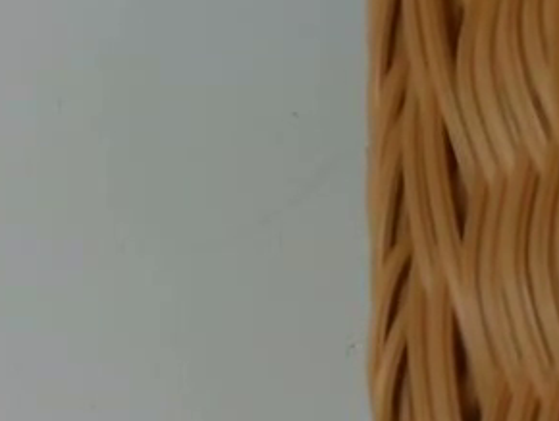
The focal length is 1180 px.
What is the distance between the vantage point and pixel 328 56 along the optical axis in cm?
30.7

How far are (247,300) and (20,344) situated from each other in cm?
5.7

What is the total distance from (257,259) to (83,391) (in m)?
0.054

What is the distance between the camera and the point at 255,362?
28.8cm

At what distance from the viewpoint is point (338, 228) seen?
30.0cm

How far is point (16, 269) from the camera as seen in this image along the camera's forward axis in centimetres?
27.4

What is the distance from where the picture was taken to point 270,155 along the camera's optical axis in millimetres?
298

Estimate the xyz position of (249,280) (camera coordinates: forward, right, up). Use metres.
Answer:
(0.291, -0.007, -0.017)

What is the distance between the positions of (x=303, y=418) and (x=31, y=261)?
3.01 inches

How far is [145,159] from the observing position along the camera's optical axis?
0.288 metres

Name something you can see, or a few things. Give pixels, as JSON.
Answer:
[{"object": "woven wall", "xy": [546, 230]}]

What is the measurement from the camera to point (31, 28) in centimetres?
28.6

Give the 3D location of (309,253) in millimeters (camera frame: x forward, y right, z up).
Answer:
(297, 7, -11)

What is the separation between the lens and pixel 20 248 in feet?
0.904

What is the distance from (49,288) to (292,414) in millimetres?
67
